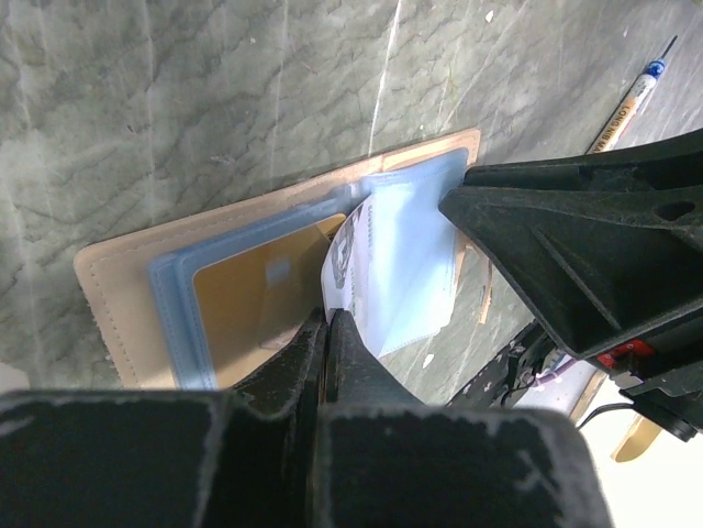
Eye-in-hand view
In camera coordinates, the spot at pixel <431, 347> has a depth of 25.6 cm.
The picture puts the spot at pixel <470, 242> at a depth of 22.0 cm.
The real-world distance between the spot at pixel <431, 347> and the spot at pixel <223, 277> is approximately 15.9 cm.
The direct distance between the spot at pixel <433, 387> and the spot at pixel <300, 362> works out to 21.0 cm.
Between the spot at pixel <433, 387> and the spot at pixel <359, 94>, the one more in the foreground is the spot at pixel <359, 94>.
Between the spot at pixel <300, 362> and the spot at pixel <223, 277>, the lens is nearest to the spot at pixel <300, 362>.
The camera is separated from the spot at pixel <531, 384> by 42.7 cm.
